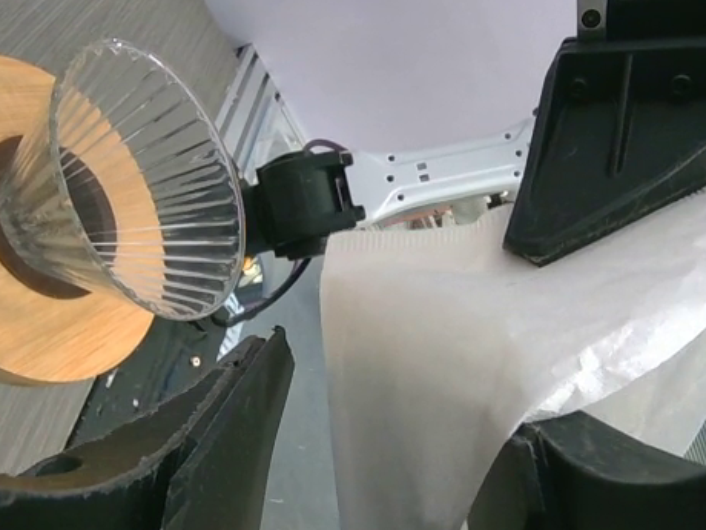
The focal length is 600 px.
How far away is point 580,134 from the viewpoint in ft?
0.578

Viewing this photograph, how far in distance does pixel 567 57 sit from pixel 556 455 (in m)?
0.150

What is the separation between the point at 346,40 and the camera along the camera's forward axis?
75.3cm

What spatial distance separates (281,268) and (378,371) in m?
0.603

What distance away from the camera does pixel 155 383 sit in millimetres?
465

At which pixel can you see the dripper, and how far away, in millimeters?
[134, 178], 259 millimeters

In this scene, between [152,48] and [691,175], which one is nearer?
[691,175]

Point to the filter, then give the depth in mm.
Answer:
(487, 363), 104 mm

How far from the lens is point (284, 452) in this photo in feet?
2.032

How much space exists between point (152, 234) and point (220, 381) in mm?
170

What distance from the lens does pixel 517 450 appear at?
8.2cm

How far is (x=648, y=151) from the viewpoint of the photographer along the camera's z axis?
16.5 centimetres

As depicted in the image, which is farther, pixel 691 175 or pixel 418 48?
pixel 418 48

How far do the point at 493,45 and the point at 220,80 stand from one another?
33.0cm

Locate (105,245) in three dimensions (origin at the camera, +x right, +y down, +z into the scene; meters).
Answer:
(-0.098, -0.008, 0.243)

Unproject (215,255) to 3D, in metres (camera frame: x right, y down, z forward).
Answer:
(-0.056, -0.004, 0.251)

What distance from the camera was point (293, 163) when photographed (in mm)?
496

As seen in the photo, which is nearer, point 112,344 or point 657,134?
point 657,134

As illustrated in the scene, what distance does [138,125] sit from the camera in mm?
242
